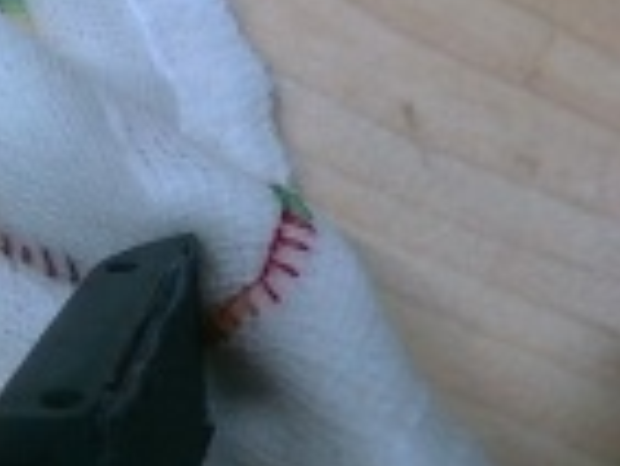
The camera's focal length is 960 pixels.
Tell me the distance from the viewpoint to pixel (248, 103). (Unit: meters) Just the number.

0.125

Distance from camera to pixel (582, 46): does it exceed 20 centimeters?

no

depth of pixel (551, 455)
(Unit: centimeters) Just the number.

11.0

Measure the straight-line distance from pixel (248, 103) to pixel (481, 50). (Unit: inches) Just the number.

1.3

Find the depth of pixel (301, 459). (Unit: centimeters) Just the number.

8.8

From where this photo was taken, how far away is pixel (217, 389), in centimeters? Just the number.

9.3

